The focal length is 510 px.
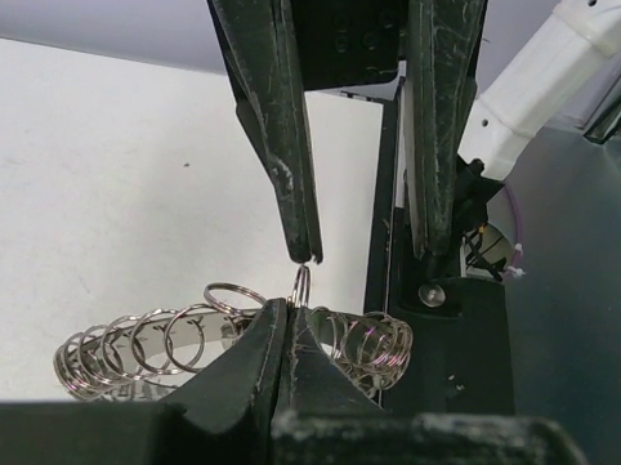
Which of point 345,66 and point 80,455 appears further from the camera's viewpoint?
point 345,66

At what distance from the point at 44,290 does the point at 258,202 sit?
0.256 meters

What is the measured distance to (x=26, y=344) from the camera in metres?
0.483

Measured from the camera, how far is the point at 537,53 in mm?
431

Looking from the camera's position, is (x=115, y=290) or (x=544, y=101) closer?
(x=544, y=101)

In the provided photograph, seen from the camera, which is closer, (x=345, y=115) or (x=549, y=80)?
(x=549, y=80)

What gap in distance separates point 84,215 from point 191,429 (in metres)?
0.599

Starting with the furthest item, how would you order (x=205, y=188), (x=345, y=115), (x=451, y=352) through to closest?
(x=345, y=115), (x=205, y=188), (x=451, y=352)

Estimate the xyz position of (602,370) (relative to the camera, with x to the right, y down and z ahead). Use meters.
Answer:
(0.312, 0.147, 0.535)

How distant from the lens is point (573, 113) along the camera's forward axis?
77.9 cm

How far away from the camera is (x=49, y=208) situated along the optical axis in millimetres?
584

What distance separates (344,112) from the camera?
74.2 centimetres

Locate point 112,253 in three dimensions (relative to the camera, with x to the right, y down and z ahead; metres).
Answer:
(-0.219, 0.023, 0.557)

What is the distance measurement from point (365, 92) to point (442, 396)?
0.483 metres

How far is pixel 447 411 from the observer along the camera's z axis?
48.7cm

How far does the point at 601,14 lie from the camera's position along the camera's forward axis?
398 mm

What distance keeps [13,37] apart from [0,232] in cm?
40.5

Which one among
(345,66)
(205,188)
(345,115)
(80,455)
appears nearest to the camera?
(80,455)

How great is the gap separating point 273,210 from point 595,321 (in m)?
0.393

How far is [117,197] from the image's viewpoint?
0.604 meters

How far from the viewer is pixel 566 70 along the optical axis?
1.383ft

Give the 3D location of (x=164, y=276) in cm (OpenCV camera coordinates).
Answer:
(-15.9, 4.8, 54.7)

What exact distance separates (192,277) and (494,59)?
534mm
